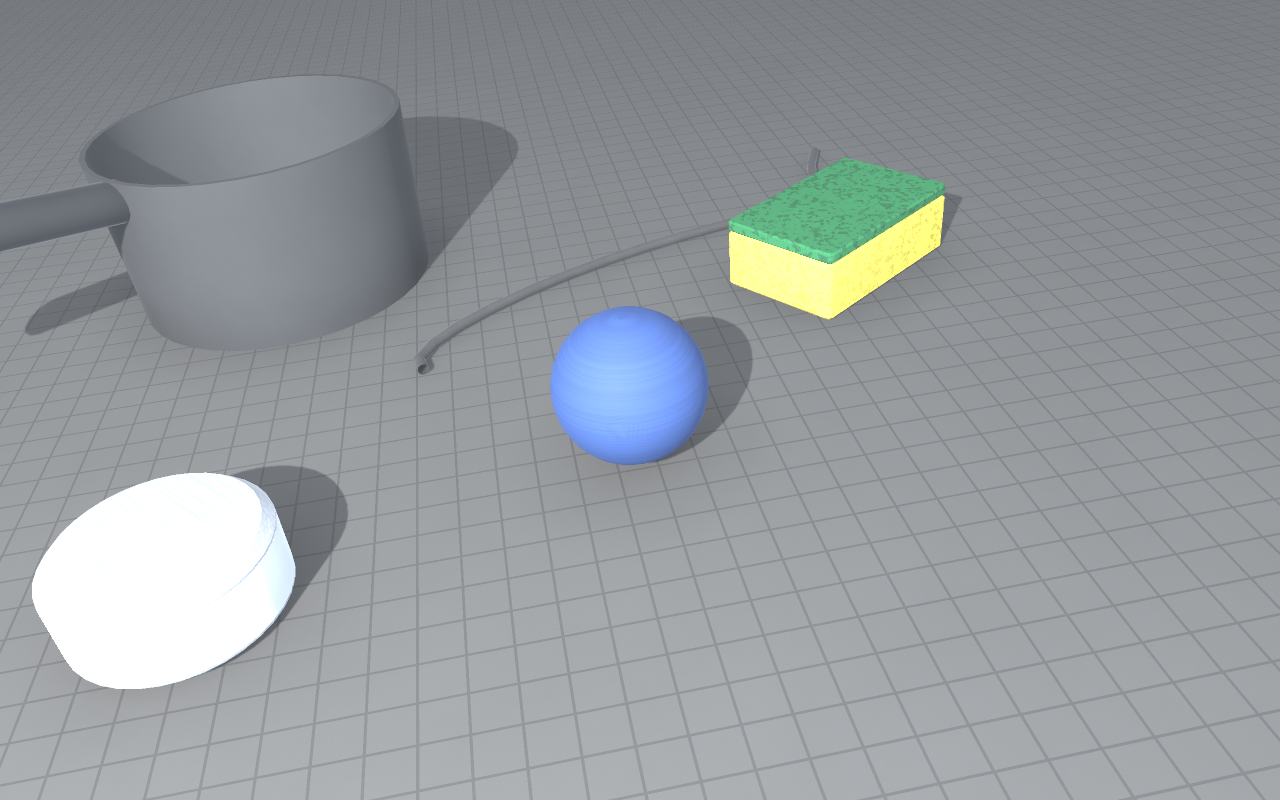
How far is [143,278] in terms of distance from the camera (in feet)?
1.789

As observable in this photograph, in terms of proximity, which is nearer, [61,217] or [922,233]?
[61,217]

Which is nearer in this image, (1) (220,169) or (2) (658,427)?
(2) (658,427)

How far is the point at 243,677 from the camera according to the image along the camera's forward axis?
364 millimetres

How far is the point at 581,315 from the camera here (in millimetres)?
554

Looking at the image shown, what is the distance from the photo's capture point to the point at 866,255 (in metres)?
0.528

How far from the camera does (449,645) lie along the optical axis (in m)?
0.368

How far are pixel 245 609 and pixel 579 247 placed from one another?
1.058ft

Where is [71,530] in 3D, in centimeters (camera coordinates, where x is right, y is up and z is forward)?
(-21.1, -4.8, 38.3)

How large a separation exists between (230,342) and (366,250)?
0.087m

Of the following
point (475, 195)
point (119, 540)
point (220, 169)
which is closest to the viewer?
point (119, 540)

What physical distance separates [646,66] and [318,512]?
59.4cm

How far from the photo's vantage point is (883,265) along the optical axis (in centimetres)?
54.4

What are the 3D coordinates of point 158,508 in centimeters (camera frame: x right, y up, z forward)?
(-18.2, -4.1, 39.0)

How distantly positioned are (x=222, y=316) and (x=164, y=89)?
1.775 feet

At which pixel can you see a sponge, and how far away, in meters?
(835, 235), 0.522 meters

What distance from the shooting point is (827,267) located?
0.511 metres

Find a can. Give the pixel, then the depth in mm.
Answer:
[165,580], 356 mm

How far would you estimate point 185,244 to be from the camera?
1.692 feet
